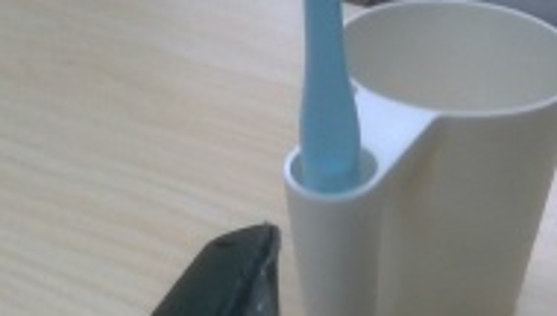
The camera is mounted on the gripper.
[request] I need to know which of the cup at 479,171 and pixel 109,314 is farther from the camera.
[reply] pixel 109,314
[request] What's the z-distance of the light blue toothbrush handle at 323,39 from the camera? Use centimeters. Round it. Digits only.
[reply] 12
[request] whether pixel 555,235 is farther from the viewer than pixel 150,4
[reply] No.
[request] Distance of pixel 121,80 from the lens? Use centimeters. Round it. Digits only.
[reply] 39
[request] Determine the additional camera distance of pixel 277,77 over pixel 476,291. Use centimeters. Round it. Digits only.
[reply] 18
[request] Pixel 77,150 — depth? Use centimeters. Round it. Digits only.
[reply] 33
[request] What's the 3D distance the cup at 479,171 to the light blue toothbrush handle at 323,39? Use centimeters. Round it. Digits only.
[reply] 7
